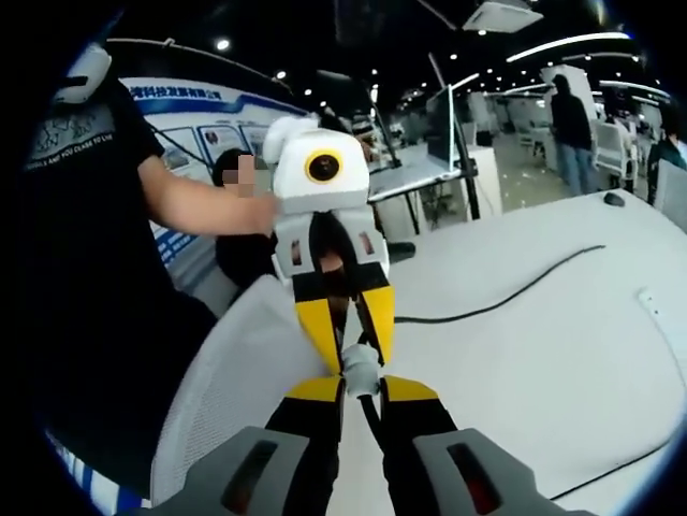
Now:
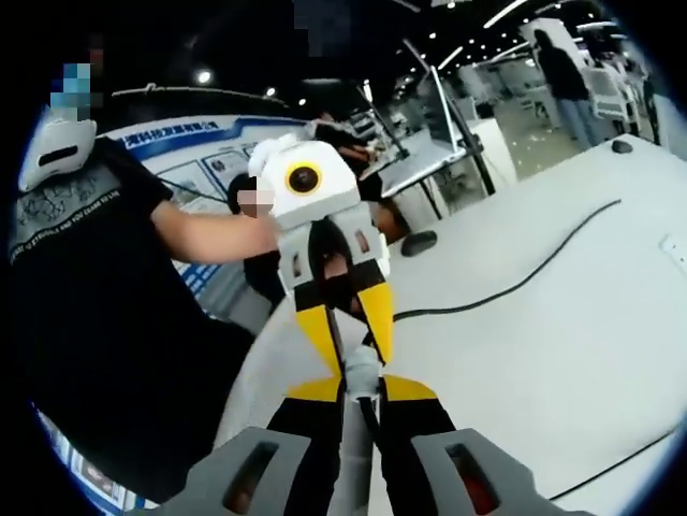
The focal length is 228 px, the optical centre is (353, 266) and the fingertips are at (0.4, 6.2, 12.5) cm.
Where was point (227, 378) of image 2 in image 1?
[183, 357]
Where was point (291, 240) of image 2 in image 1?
[290, 226]
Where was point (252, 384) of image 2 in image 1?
[211, 366]
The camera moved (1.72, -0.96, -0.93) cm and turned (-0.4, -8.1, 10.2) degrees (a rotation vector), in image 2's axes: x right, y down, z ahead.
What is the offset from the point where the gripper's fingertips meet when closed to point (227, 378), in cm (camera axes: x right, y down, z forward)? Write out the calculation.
Same point in image 1: (183, 357)
Lens distortion: too large to triangulate
Estimated depth ≈ 26.5 cm
Right of the camera ≈ -18.5 cm
Down from the camera ≈ 16.3 cm
From the fingertips = (right, down, depth) − fingertips = (-18.5, 16.3, 26.5) − (0.4, 6.2, 12.5) = (-18.9, 10.1, 14.0) cm
Would the fingertips close on that exact spot? no
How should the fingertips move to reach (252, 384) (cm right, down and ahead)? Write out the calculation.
Same point in image 1: (211, 366)
Lens distortion: too large to triangulate
Estimated depth ≈ 26.8 cm
Right of the camera ≈ -14.3 cm
Down from the camera ≈ 16.6 cm
From the fingertips = (right, down, depth) − fingertips = (-14.3, 16.6, 26.8) − (0.4, 6.2, 12.5) = (-14.7, 10.4, 14.3) cm
Would the fingertips close on that exact spot? no
